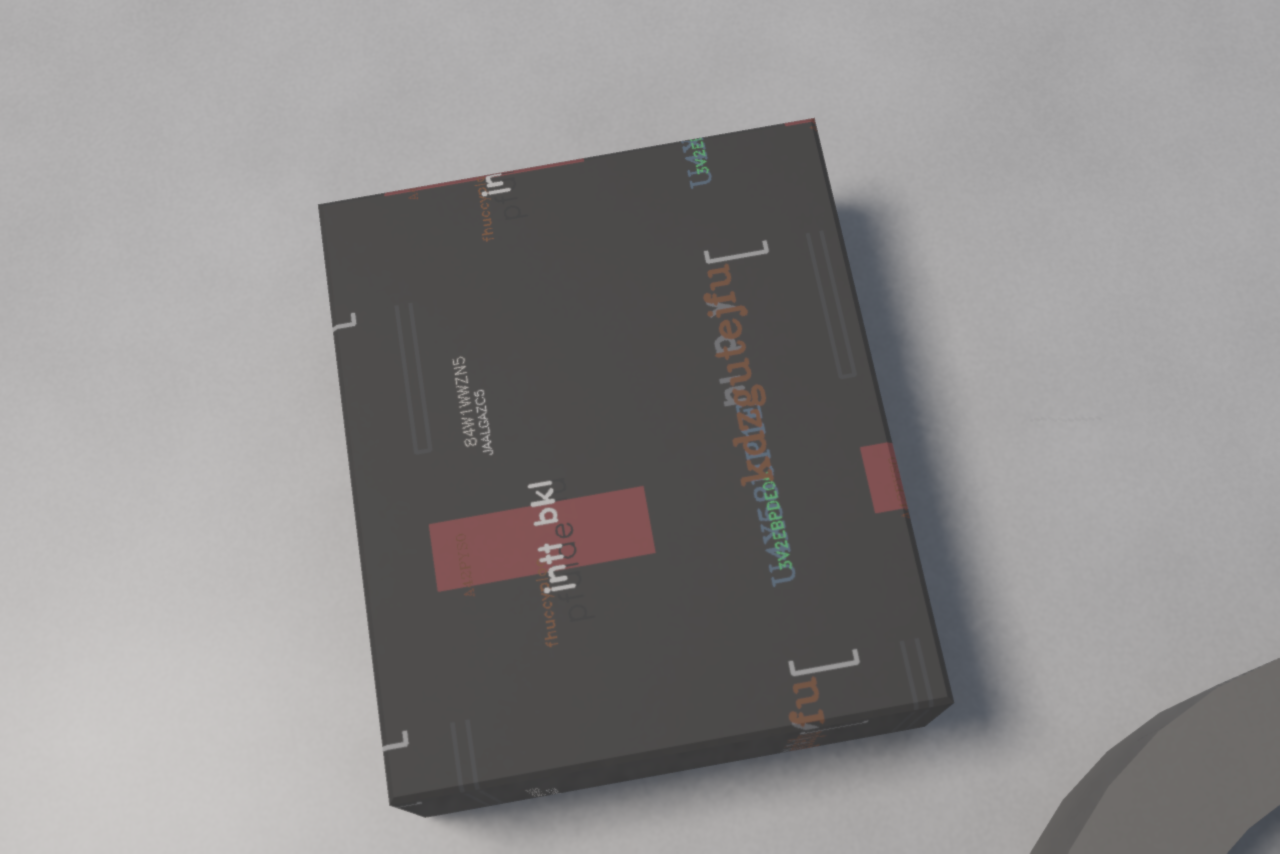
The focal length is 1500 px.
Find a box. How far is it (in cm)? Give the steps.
Location: (621, 472)
Edge pixels: (355, 513), (886, 420)
Apparent size = √((886 - 355)² + (513 - 420)²) = 539 px
Real size ≈ 6.9 cm
Depth = focal length · real size / apparent size = 1500 · 6.9 / 539 = 19.2 cm
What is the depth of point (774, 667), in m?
0.183
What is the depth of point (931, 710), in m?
0.186
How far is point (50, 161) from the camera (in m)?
0.238
